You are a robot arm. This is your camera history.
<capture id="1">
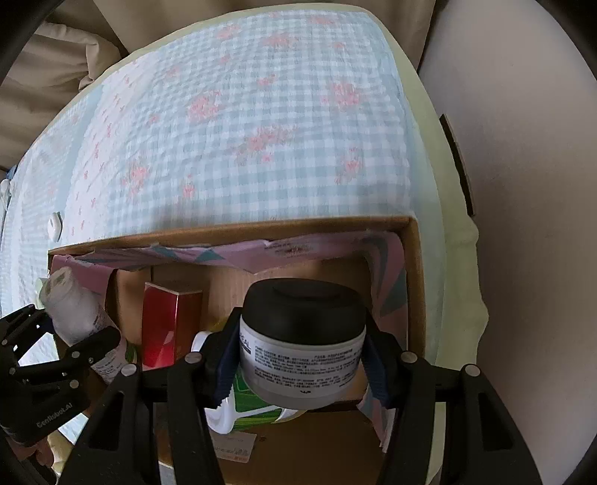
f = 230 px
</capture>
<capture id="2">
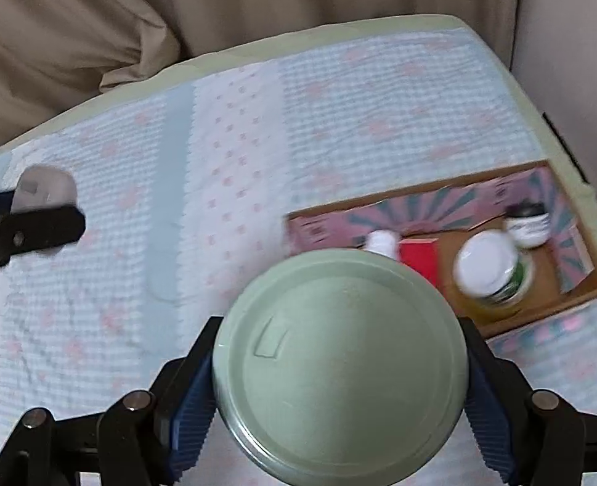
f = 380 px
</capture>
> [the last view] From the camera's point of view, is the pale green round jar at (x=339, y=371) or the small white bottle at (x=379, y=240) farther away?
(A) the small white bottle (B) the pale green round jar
A
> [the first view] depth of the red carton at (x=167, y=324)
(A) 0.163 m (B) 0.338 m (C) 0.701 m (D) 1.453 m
A
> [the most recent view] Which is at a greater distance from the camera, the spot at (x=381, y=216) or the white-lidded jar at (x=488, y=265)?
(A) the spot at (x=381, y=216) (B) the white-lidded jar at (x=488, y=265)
A
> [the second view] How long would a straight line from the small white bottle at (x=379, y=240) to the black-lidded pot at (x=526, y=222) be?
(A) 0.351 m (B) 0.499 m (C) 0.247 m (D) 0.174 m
D
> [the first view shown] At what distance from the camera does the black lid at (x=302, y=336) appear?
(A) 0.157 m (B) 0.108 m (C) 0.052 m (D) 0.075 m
D
